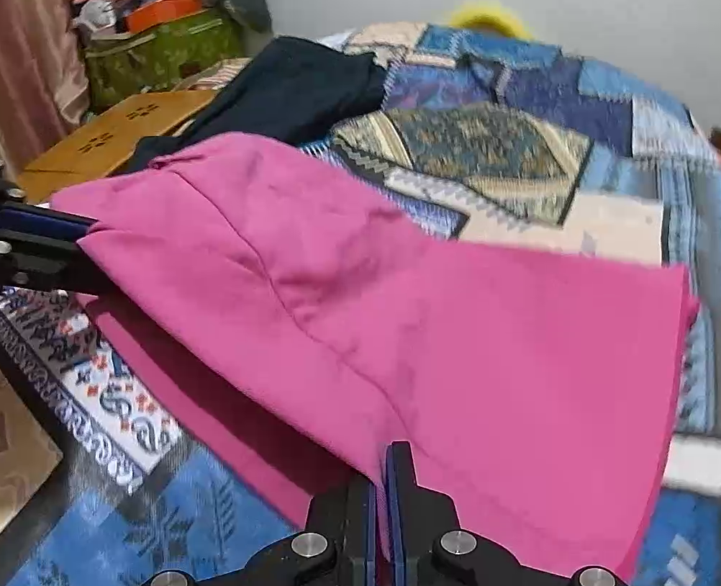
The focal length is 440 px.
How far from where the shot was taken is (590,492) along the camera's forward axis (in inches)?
5.32

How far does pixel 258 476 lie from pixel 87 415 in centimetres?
6.6

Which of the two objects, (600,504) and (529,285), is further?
(529,285)

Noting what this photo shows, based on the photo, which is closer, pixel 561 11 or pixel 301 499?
pixel 301 499

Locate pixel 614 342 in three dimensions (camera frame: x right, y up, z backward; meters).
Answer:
(0.125, -0.021, -0.193)

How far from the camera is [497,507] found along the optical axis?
5.02 inches

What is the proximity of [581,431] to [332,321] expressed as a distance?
10.9cm

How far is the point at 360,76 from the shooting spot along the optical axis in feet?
1.75

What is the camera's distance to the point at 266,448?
0.430 feet

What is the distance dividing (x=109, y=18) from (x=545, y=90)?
70.24 inches

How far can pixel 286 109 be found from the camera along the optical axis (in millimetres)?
481

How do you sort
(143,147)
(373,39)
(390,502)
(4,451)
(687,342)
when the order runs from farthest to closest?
1. (373,39)
2. (143,147)
3. (687,342)
4. (4,451)
5. (390,502)

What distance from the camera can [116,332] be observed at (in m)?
0.15

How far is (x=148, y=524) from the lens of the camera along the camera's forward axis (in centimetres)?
11.0

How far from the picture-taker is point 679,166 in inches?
15.84

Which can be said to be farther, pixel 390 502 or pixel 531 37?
pixel 531 37

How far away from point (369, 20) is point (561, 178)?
1.38m

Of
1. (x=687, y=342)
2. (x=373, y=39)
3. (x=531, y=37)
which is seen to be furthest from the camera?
(x=531, y=37)

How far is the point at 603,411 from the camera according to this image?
16.3cm

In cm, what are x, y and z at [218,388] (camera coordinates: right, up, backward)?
(-4.8, -3.1, -14.2)

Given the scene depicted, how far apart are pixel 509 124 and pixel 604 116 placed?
0.20 metres

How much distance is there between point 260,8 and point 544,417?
184.1 cm

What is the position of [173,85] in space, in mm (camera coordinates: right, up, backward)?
(-693, 794, -1428)
